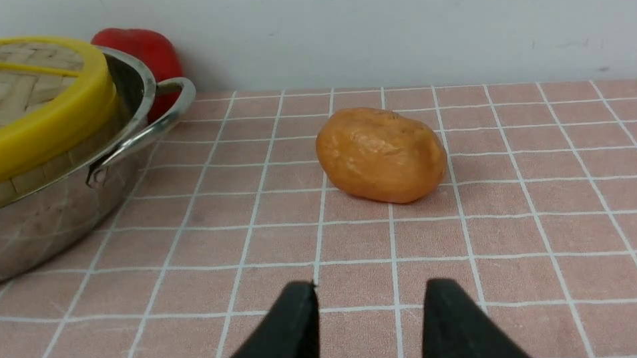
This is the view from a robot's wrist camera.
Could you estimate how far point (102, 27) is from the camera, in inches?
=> ~20.6 inches
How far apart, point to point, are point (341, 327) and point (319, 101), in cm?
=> ~24.1 centimeters
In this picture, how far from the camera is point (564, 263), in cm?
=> ~32.2 centimeters
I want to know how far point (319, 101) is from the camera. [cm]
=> ~50.0 centimeters
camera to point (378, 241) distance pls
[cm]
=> ~35.3 centimeters
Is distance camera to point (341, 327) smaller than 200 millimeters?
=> No
